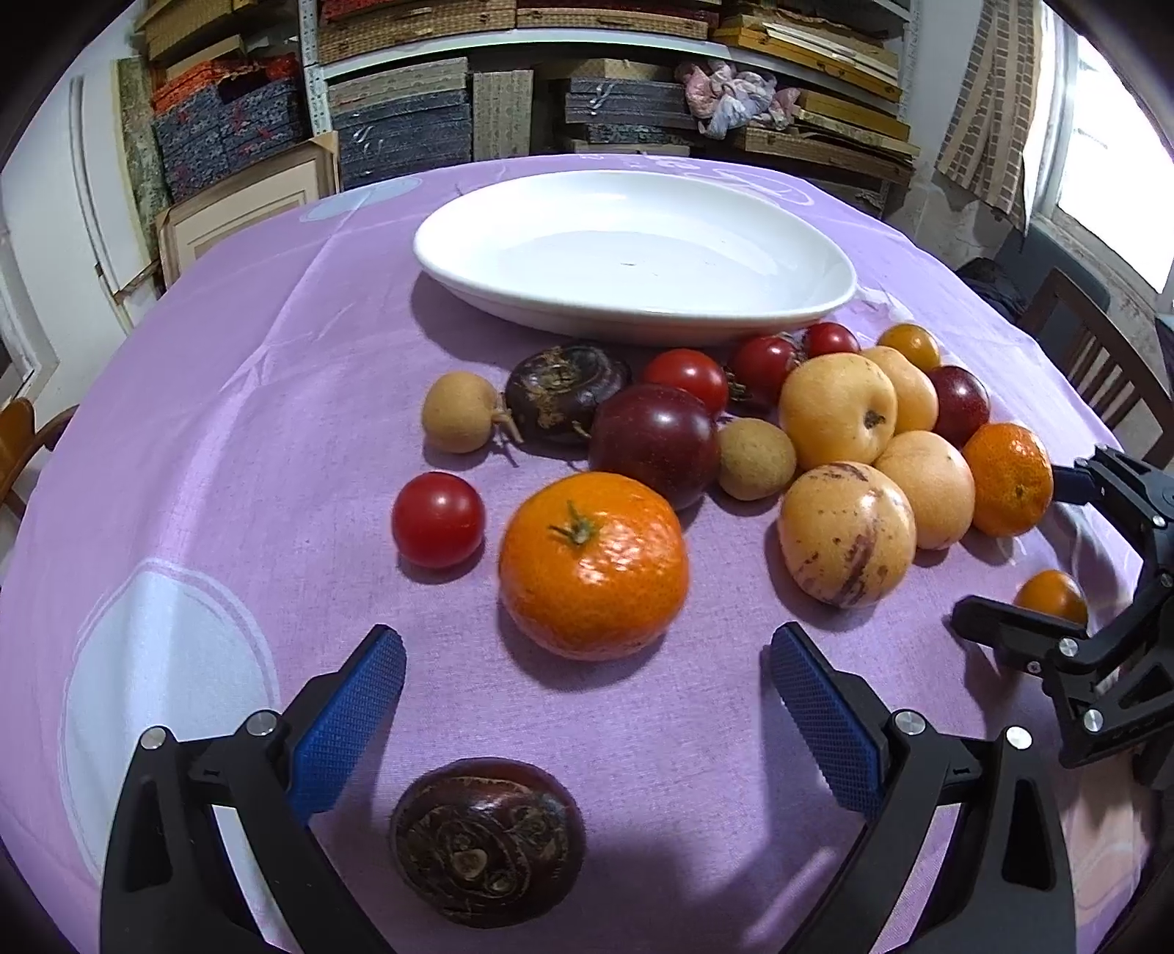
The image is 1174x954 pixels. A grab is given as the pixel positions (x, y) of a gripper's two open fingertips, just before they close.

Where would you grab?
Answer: [[467, 586], [717, 602]]

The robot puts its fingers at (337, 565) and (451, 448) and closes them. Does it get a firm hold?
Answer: No

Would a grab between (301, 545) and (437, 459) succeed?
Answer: No

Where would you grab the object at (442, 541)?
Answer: [[414, 649], [475, 454]]

